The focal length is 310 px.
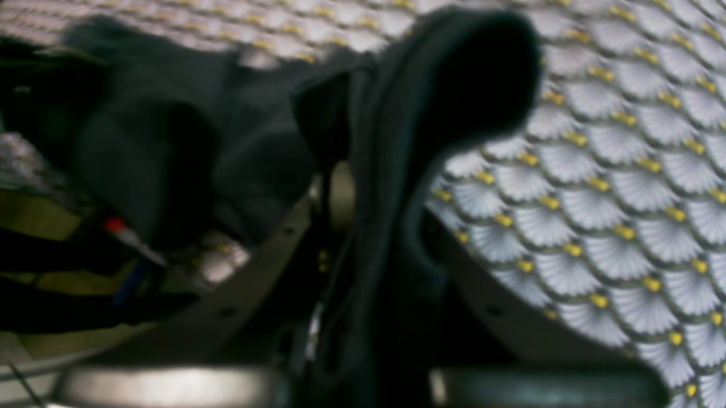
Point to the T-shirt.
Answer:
(255, 141)

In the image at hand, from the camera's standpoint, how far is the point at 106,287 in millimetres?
1090

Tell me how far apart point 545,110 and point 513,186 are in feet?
0.169

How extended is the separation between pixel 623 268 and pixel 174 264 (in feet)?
0.984

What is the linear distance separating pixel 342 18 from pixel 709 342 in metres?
0.300

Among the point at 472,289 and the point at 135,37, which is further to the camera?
the point at 135,37

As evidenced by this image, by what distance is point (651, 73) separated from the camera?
0.587 ft

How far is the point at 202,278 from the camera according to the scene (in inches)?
9.18

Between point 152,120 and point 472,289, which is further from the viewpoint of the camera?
point 152,120

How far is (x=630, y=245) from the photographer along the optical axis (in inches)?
6.72

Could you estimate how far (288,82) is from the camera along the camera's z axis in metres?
0.233

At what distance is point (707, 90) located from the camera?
6.74 inches

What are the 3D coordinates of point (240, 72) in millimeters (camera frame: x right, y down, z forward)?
(-98, -105, 247)

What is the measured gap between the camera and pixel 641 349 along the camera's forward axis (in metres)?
0.163

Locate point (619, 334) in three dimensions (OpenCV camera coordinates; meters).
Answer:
(0.138, 0.070, 0.166)

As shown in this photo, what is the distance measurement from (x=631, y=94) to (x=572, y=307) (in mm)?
129

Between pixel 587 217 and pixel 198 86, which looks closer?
pixel 587 217

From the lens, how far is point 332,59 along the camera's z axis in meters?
0.234
